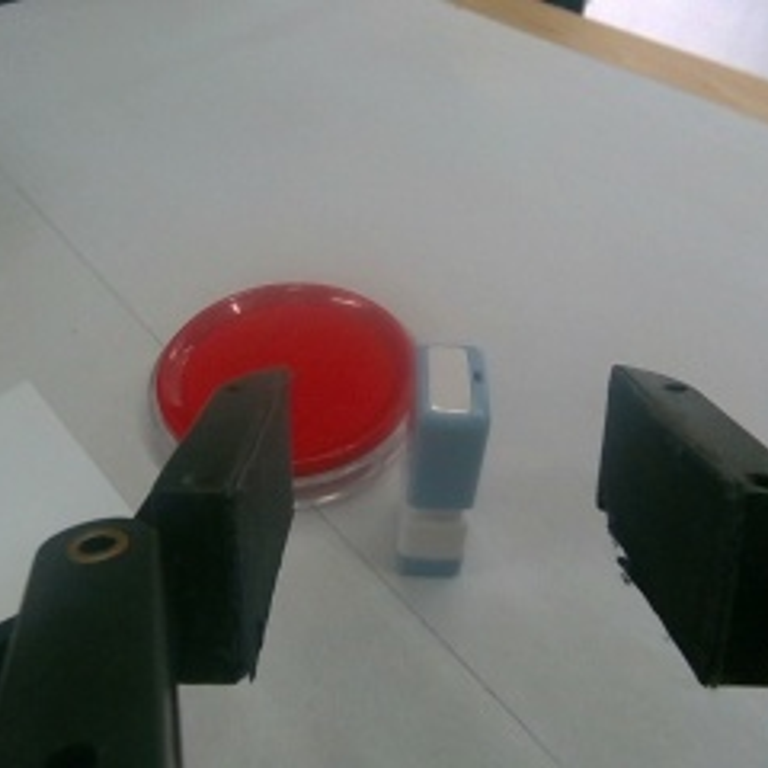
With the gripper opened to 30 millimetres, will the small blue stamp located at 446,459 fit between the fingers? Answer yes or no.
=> Yes
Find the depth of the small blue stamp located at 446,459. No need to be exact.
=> I'd say 14 centimetres.
